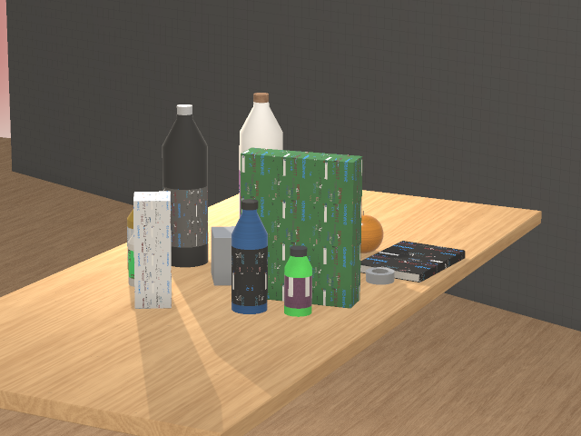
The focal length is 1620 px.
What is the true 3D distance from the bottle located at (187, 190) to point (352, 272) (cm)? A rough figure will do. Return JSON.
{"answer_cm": 41}
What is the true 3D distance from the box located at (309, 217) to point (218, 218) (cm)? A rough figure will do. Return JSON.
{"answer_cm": 67}
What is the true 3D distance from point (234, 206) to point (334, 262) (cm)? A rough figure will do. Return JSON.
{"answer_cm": 78}
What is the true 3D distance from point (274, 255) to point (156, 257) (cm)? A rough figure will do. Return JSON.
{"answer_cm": 22}
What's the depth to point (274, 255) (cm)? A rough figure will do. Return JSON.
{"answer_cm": 293}
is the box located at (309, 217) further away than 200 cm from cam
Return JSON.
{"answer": true}
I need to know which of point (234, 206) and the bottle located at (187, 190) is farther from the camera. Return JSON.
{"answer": "point (234, 206)"}
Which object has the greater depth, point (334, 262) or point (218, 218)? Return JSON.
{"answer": "point (218, 218)"}
